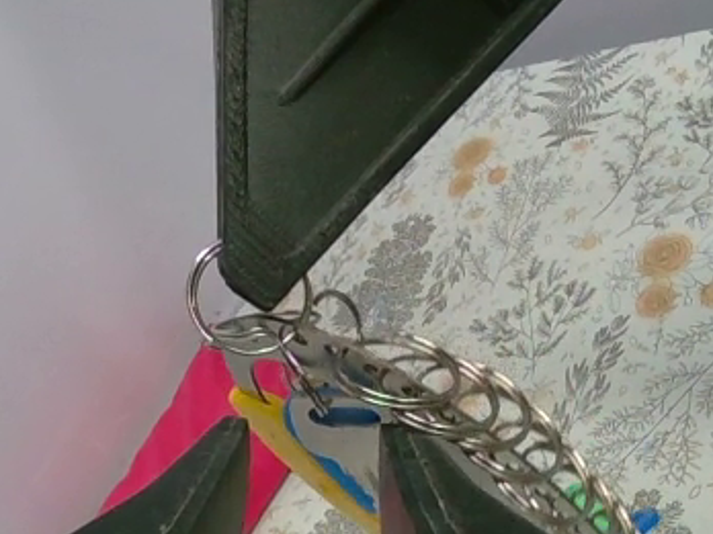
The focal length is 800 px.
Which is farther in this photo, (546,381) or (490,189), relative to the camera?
(490,189)

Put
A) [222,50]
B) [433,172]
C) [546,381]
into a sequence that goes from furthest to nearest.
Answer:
[433,172]
[546,381]
[222,50]

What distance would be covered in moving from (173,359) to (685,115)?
21.70 inches

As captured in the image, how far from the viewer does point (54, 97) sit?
2.529 ft

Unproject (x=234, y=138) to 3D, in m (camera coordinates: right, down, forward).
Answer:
(-0.021, -0.022, 0.141)

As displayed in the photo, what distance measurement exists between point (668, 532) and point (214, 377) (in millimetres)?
474

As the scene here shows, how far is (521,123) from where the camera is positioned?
789 millimetres

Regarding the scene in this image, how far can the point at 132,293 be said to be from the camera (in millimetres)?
825

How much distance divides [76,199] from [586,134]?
1.593 ft

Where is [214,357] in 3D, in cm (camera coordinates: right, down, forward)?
(-14.9, 9.4, 82.2)

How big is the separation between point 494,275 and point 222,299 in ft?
1.174

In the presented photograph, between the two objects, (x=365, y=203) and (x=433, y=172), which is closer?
(x=365, y=203)

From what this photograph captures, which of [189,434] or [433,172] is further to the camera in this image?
[433,172]

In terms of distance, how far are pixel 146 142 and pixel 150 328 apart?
19.6 cm

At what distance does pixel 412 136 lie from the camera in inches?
5.82

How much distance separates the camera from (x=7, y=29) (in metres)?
0.739

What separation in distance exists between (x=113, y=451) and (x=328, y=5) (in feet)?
2.445

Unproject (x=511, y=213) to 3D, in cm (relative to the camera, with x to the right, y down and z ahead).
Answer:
(13.6, -4.6, 71.6)

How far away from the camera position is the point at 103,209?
0.805 meters

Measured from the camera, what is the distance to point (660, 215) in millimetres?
613

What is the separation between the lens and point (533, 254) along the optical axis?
666mm

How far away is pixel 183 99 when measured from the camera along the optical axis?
2.863 ft

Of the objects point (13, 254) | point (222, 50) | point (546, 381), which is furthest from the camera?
point (13, 254)
